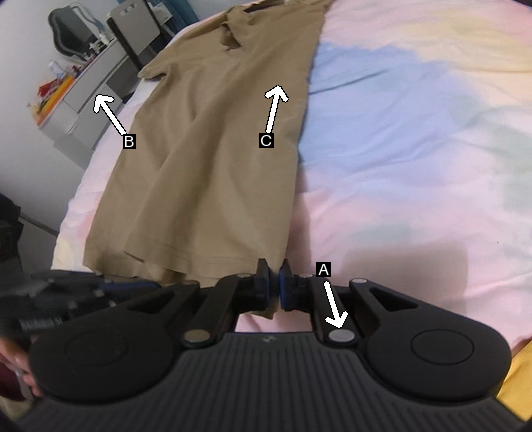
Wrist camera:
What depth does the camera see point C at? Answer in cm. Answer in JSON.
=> {"answer_cm": 29.0}
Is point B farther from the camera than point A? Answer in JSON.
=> {"answer": true}
